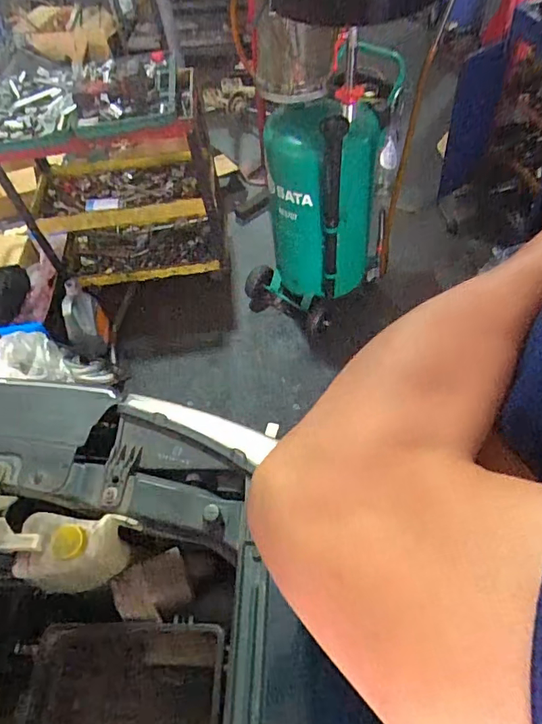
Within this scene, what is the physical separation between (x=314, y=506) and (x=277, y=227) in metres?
1.652

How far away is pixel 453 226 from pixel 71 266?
1.835 meters

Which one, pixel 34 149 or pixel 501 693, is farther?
pixel 34 149

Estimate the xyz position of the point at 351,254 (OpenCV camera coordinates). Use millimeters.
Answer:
(319, -426, 1940)

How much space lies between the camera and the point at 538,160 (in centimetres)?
198.6

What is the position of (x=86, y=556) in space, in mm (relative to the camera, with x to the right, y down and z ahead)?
(-214, 225, 570)

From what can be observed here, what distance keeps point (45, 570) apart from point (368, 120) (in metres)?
1.453

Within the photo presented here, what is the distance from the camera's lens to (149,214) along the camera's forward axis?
1.913 m

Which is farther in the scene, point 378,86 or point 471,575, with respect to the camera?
point 378,86

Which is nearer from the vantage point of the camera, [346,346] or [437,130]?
[346,346]

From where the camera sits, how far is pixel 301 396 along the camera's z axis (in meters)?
1.877

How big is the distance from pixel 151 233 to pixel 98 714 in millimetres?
2119

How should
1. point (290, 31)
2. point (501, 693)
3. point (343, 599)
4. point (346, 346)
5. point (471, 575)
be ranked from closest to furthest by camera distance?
point (501, 693)
point (471, 575)
point (343, 599)
point (290, 31)
point (346, 346)

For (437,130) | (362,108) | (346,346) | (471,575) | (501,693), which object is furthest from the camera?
(437,130)

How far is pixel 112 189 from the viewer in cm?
214.7

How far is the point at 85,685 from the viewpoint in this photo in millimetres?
663

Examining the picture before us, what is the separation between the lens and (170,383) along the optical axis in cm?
188.2

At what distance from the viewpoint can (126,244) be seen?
238.2 centimetres

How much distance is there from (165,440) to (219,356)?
49.95 inches

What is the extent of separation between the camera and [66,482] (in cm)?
61.7

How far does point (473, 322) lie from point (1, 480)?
611mm

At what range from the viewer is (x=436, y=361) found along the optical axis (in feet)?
0.775

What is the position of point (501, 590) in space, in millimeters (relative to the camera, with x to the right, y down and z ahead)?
(68, 67, 144)
